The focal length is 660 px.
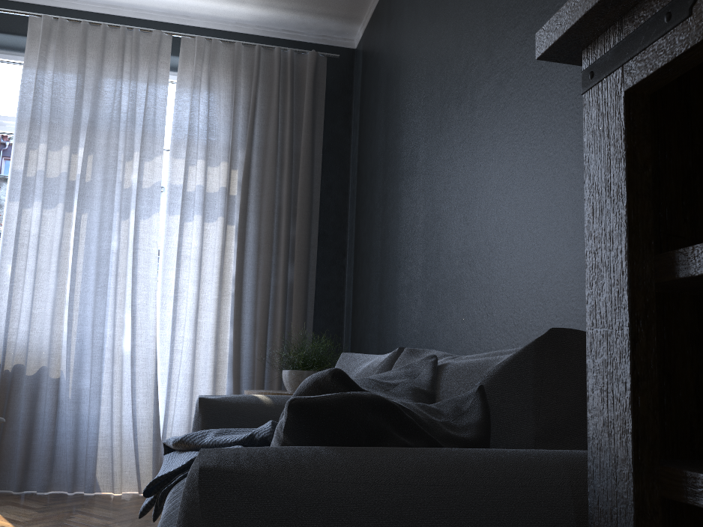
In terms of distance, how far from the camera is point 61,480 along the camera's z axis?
3.63m

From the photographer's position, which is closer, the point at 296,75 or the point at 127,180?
the point at 127,180

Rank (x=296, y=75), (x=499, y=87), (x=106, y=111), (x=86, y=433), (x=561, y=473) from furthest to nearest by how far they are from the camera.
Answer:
(x=296, y=75) > (x=106, y=111) > (x=86, y=433) > (x=499, y=87) > (x=561, y=473)

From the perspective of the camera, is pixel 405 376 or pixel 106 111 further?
pixel 106 111

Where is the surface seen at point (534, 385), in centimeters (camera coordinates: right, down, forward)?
(33, 22, 120)

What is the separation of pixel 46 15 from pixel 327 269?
2288 mm

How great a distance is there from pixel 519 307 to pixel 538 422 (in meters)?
0.77

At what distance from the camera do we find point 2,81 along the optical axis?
430 cm

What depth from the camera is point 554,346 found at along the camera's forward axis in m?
1.19

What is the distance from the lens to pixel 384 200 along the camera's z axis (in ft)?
11.7

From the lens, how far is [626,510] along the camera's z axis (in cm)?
72

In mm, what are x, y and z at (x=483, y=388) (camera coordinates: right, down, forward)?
(245, 231, 1229)

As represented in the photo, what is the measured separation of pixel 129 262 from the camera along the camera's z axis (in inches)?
154

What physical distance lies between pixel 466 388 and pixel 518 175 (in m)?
0.91

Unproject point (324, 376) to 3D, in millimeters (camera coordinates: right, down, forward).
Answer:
(-48, 204, 1199)

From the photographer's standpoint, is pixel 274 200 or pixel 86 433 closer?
pixel 86 433

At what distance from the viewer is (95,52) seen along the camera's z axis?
4.07m

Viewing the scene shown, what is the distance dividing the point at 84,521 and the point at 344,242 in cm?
226

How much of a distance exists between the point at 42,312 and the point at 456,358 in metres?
2.85

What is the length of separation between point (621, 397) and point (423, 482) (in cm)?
26

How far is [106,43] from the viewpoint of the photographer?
13.4 feet

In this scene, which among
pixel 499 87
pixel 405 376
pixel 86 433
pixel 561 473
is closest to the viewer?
pixel 561 473

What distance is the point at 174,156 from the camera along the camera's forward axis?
4065 millimetres
